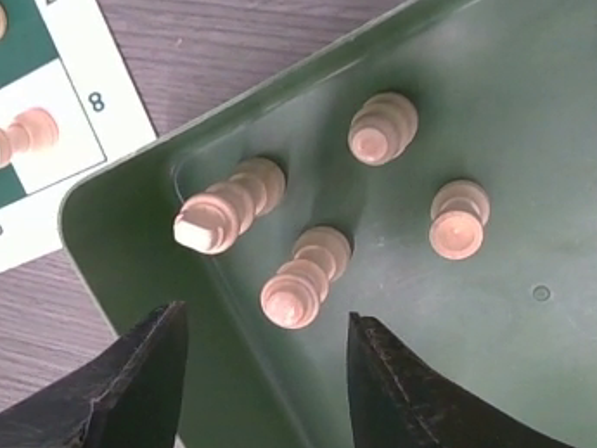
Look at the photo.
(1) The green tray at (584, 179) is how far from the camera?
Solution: 7.6 inches.
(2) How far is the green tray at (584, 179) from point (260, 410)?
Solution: 4.8 inches.
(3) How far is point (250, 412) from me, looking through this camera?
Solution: 8.5 inches.
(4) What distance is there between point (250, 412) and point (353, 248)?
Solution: 2.4 inches.
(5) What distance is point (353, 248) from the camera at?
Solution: 8.5 inches.
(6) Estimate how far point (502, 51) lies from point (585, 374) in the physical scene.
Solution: 4.0 inches.
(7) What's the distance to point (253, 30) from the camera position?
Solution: 8.0 inches.
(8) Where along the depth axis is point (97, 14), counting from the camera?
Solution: 8.4 inches.
